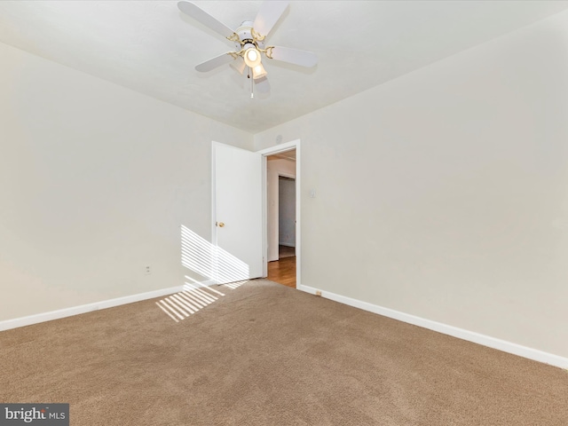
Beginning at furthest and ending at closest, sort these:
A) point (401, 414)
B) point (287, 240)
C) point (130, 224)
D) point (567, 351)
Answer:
point (287, 240) > point (130, 224) > point (567, 351) > point (401, 414)

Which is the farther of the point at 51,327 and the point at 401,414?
the point at 51,327

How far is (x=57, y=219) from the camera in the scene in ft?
8.11

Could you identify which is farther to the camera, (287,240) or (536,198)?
(287,240)

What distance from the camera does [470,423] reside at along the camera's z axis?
49.8 inches

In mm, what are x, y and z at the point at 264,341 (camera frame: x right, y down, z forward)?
(-171, 1101, 2078)

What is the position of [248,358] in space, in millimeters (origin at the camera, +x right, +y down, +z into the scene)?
(-264, 1098, 1821)

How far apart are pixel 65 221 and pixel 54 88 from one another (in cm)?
136

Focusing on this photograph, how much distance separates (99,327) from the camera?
90.1 inches

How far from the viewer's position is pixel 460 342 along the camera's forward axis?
2092mm

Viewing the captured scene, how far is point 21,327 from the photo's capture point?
7.39ft

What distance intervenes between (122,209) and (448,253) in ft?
11.6

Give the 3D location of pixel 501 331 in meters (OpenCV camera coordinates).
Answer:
(1.79, 0.97, 1.98)

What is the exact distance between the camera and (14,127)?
7.44 ft

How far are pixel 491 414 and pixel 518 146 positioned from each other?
188 centimetres

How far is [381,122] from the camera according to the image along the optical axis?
2.71 meters

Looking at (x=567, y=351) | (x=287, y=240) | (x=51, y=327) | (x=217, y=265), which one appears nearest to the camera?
(x=567, y=351)

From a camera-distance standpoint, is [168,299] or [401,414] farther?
[168,299]

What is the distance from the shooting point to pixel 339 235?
3100mm

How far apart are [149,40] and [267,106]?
1519 millimetres

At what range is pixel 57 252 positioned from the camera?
8.11ft

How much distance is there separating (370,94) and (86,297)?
12.8ft

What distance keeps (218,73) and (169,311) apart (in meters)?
2.65
